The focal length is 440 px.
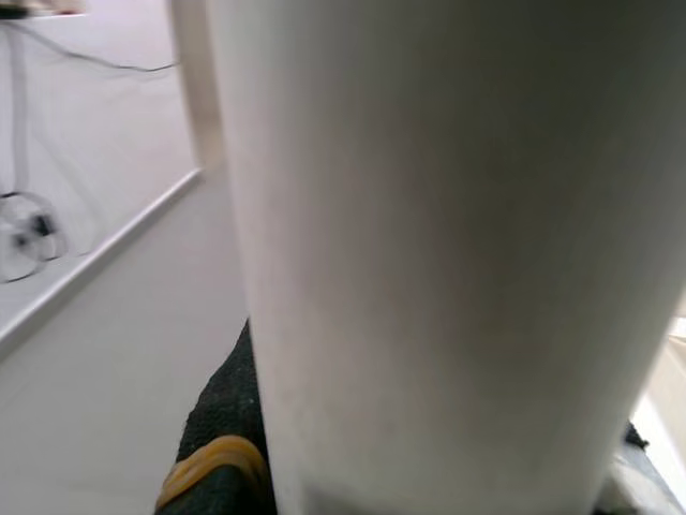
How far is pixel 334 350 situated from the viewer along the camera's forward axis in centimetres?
5.6

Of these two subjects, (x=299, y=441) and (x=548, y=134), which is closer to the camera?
(x=548, y=134)

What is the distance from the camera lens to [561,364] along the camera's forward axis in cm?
5.1

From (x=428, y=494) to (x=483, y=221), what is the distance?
0.042 m

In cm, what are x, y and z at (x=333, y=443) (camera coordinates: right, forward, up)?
(-0.2, 6.2, -2.8)

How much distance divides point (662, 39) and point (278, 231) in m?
0.043

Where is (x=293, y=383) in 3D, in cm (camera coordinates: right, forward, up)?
(-0.7, 6.1, -1.9)

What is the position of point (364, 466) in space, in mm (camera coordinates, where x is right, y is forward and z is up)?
(3, 62, -31)

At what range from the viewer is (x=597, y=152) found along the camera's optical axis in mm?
42

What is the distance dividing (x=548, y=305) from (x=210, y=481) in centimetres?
5.5

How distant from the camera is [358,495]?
6.4 cm

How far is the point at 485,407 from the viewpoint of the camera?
0.055m

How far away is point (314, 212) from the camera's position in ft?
0.162

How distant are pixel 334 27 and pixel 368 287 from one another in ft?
0.091

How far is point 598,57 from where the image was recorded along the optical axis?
40 millimetres

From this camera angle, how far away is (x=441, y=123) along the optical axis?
0.140 feet

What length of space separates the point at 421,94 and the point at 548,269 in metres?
0.023

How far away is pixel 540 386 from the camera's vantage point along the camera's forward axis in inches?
2.08

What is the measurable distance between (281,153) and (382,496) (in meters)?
0.051

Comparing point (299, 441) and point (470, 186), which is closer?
point (470, 186)
